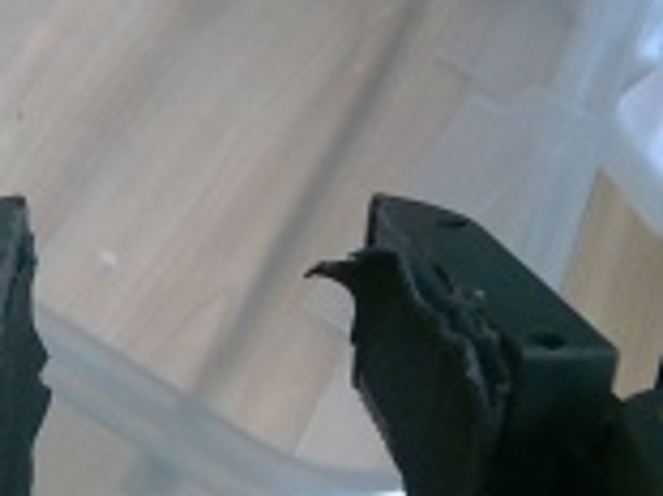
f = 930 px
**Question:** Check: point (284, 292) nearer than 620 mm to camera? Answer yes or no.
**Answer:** Yes.

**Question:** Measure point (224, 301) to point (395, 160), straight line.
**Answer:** 8.4 cm.

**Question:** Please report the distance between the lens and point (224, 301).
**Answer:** 25.6 cm.

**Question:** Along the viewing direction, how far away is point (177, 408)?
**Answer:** 12.8 cm.

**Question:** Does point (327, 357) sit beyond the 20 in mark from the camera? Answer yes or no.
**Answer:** No.

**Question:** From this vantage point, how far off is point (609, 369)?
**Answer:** 8.5 cm.

